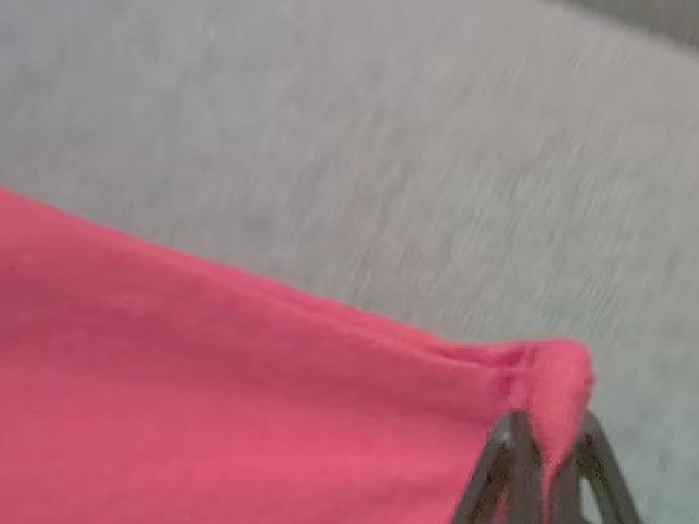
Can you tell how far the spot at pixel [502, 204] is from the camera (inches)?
6.0 in.
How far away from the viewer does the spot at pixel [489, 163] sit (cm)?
16.1 cm.
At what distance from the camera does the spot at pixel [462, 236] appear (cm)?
14.7 cm.
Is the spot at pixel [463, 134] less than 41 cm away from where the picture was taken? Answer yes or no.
Yes.
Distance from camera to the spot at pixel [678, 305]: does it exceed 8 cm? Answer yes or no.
Yes.
